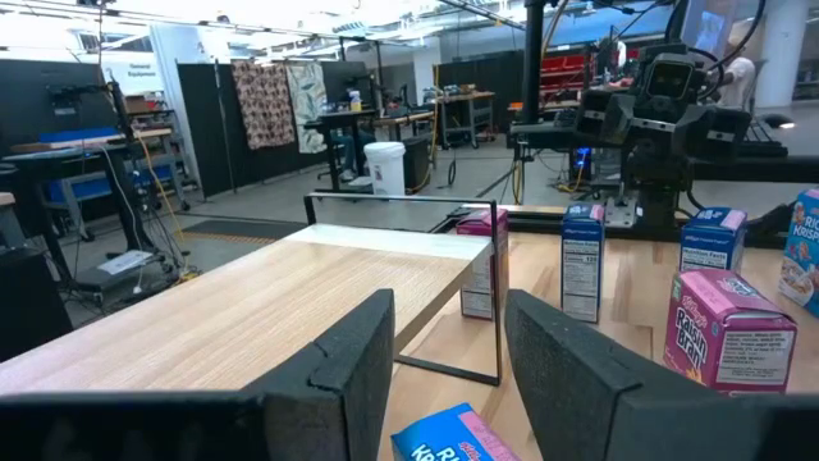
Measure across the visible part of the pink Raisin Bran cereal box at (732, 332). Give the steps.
Real span ≈ 8.1 cm
Endpoints: (668, 323), (793, 341)
Span in the image = sqrt((793 - 668)^2 + (341 - 323)^2) = 126 px
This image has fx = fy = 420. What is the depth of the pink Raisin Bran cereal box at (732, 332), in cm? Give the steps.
Distance = focal length * real span / span in the image = 420 * 8.1 / 126 = 27.0 cm
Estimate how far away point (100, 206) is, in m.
3.786
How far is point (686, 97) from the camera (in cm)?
52.1
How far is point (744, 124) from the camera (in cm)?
47.5
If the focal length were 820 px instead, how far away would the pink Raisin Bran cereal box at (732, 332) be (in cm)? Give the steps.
Distance = focal length * real span / span in the image = 820 * 8.1 / 126 = 52.7 cm
